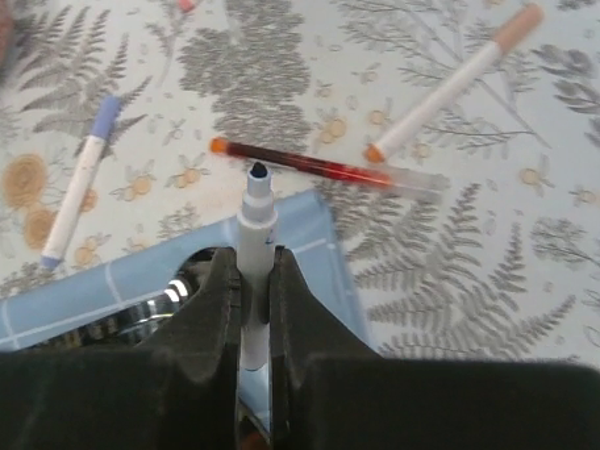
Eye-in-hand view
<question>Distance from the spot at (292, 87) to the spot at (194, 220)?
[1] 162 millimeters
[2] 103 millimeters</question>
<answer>[2] 103 millimeters</answer>
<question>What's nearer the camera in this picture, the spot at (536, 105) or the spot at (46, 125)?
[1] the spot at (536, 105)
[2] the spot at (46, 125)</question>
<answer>[1] the spot at (536, 105)</answer>
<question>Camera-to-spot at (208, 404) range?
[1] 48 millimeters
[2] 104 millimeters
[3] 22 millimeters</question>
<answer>[1] 48 millimeters</answer>
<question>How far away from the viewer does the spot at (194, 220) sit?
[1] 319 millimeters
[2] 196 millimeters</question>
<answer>[1] 319 millimeters</answer>
